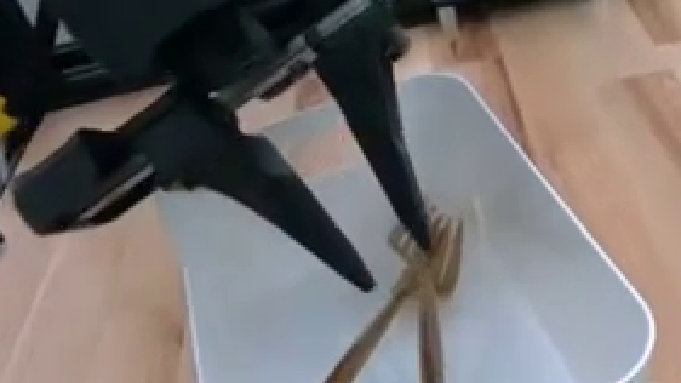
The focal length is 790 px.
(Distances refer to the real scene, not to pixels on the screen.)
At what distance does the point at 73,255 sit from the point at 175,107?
23.0cm

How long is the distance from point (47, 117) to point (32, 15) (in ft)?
0.232

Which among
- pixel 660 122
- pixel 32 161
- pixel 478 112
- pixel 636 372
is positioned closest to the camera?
pixel 636 372

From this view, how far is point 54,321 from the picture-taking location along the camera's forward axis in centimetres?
41.7

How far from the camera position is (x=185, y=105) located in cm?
26.2

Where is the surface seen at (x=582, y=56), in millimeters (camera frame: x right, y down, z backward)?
(152, -84, -487)

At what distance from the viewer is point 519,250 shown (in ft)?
1.071

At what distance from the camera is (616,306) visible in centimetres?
23.0

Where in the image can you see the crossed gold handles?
[432, 376]

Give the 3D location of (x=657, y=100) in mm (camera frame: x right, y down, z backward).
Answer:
(178, -51, -429)

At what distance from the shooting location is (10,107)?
1.979 feet

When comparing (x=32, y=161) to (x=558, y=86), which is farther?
(x=32, y=161)

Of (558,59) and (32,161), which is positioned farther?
(32,161)

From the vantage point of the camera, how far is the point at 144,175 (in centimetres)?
28.3

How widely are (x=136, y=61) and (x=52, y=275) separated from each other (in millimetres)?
261

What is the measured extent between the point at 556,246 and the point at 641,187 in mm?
124

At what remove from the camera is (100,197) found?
10.87 inches

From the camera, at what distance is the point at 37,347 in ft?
1.328
